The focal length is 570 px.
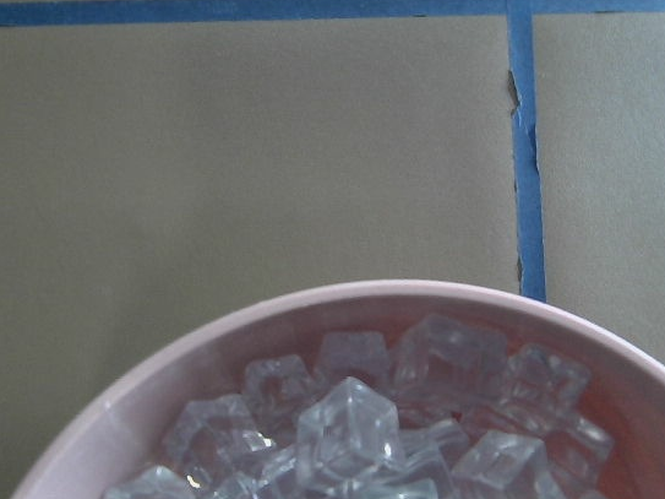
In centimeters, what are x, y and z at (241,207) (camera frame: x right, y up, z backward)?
(-3.7, 1.7, -22.9)

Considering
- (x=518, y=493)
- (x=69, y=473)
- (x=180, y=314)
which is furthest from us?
(x=180, y=314)

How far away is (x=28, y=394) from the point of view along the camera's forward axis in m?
0.223

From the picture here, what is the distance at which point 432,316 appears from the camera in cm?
15.7

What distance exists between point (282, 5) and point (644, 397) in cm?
19.4

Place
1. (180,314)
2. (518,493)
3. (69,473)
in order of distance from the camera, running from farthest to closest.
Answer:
1. (180,314)
2. (518,493)
3. (69,473)

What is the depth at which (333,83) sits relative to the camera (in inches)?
9.19

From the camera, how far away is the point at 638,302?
0.229 metres

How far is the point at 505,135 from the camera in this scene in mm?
233

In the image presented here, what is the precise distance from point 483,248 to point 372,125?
6.7cm

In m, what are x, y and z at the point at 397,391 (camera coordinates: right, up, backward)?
(0.019, -0.042, -0.165)

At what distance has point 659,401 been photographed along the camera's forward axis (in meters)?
0.135

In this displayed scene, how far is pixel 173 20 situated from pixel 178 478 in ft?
0.581

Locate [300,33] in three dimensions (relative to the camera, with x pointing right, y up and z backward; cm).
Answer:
(-1.3, 8.9, -23.5)

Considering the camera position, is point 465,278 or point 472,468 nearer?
point 472,468

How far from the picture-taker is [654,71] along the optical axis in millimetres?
236

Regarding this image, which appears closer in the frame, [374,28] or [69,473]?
[69,473]

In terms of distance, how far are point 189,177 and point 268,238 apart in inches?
1.61

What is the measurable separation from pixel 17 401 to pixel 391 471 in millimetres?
156

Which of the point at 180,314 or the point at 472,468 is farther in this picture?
the point at 180,314

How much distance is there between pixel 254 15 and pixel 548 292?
0.542 feet

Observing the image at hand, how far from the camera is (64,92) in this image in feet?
0.760

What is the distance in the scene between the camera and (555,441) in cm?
17.4
